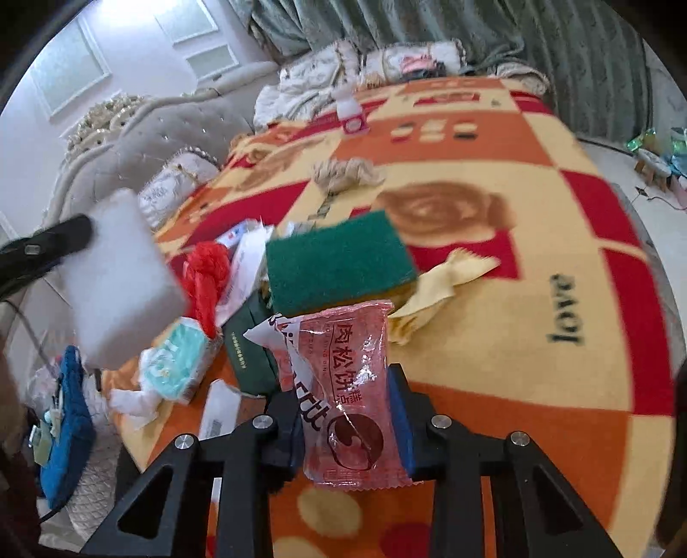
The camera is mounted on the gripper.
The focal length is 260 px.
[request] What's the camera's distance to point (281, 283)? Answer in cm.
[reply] 17.0
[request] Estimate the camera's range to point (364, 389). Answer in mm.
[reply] 100
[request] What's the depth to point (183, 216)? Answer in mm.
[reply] 717
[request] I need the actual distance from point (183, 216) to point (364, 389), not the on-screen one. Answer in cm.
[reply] 88.0
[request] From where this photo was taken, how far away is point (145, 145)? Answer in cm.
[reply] 81.7
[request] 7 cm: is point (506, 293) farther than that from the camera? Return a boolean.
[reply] True
